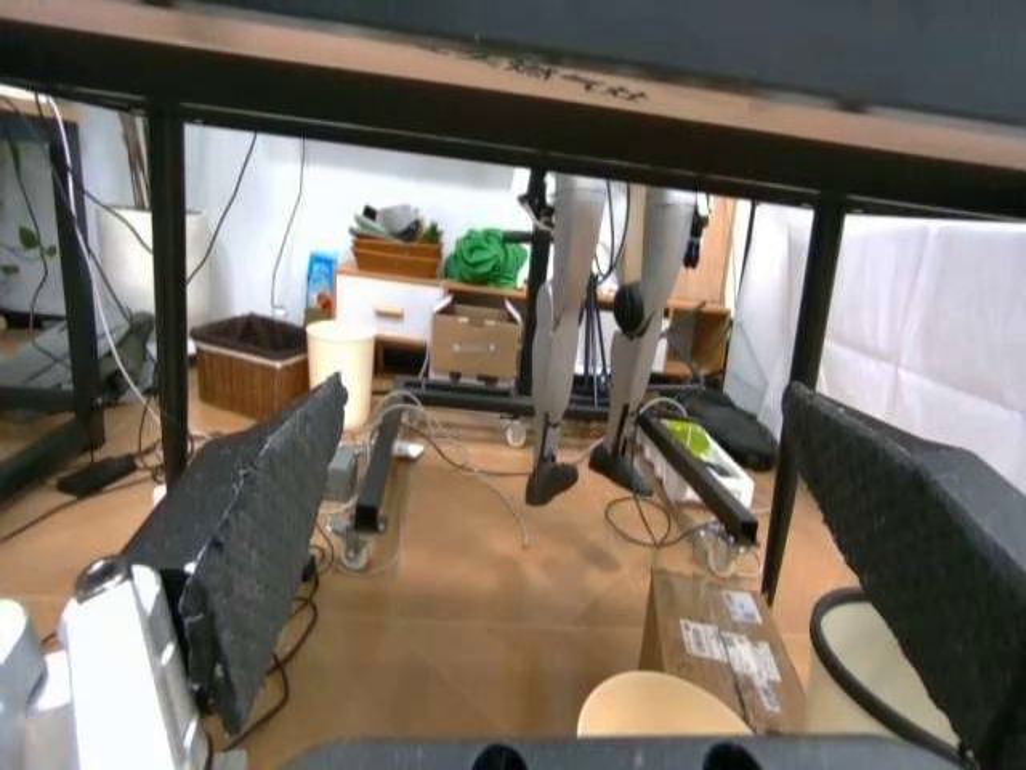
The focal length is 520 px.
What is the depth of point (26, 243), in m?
2.151
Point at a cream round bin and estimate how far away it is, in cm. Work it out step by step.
Pixel: (635, 701)
Endpoints: (583, 704), (719, 702)
Span in the image = sqrt((719 - 583)^2 + (704 - 702)^2) = 136 px
True span: about 17.9 cm
Distance from the camera = focal length * true span / span in the image = 520 * 17.9 / 136 = 68.4 cm
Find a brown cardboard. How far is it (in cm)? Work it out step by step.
Pixel: (475, 337)
Endpoints: (431, 333), (519, 341)
Span in the image = sqrt((519 - 431)^2 + (341 - 333)^2) = 88 px
True span: about 36.7 cm
Distance from the camera = focal length * true span / span in the image = 520 * 36.7 / 88 = 216.9 cm
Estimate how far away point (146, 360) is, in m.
2.057
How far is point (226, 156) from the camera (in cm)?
246.2
